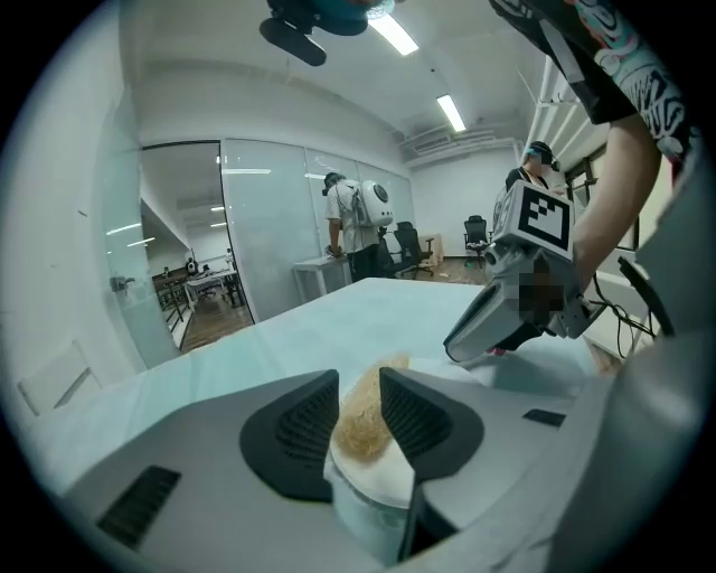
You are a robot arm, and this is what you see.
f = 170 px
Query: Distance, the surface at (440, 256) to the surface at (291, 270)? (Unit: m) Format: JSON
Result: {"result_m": 3.59}
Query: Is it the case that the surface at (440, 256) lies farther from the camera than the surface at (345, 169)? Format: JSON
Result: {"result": true}
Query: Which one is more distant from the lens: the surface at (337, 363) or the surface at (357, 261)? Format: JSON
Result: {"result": "surface at (357, 261)"}
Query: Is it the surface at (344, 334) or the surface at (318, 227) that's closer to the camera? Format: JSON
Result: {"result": "surface at (344, 334)"}
